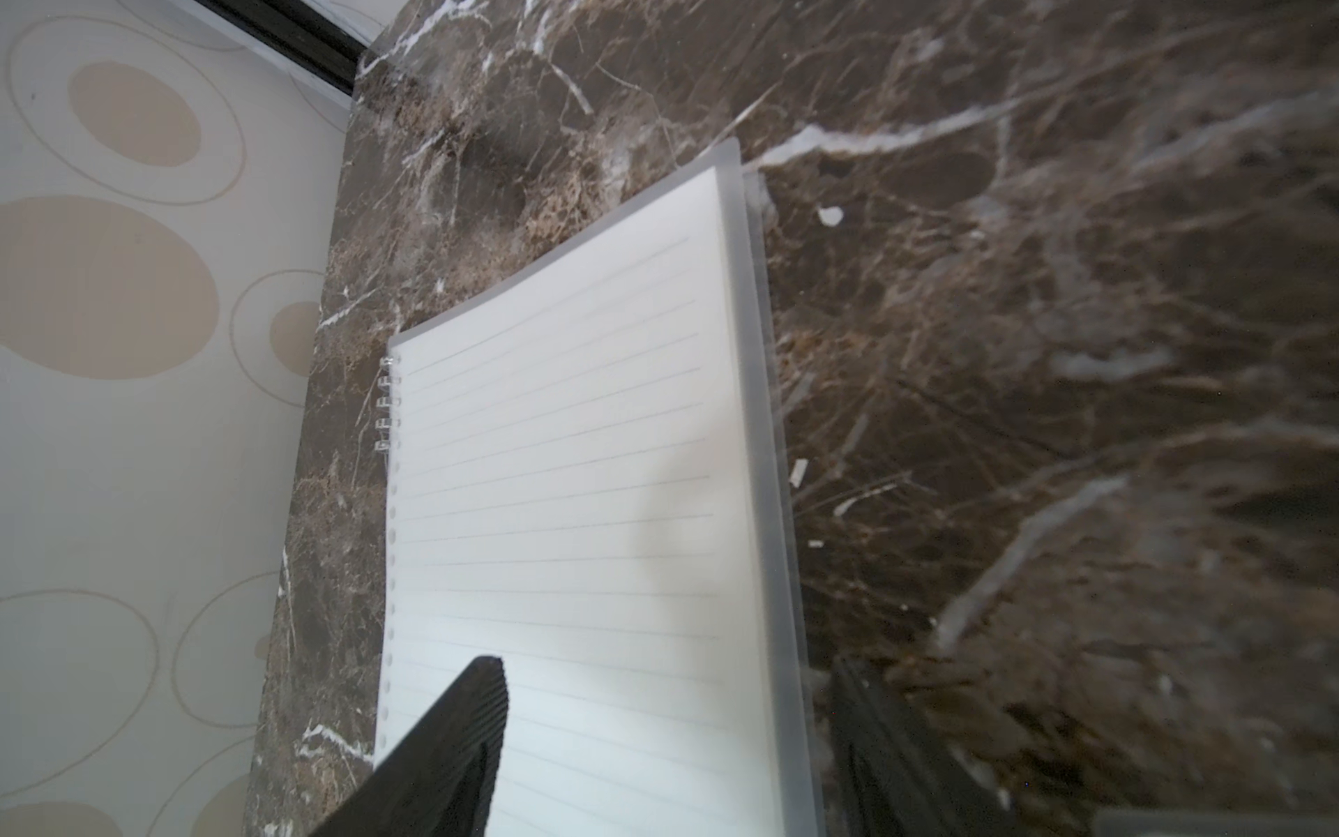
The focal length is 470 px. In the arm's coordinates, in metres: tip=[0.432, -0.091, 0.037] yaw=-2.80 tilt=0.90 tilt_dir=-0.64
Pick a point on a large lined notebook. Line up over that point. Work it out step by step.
Large lined notebook: at (588, 521)
Spot straight below the gripper: (717, 660)
Error right in the picture ≈ -0.044 m
Error up in the picture ≈ 0.032 m
Picture right, in the arm's axes = (cos(yaw), sin(yaw)) = (cos(-2.80), sin(-2.80)) = (-0.942, -0.335)
Picture up, in the arm's axes = (-sin(yaw), cos(yaw)) = (0.335, -0.942)
Move = error right * picture right + error up * picture up = -0.044 * (-0.942, -0.335) + 0.032 * (0.335, -0.942) = (0.052, -0.015) m
Target = tip + move = (0.432, -0.091) + (0.052, -0.015) = (0.484, -0.106) m
Distance to move = sqrt(0.052^2 + (-0.015)^2) = 0.054 m
Lined up to begin with (within 0.02 m)? 0.054 >= 0.02, so no
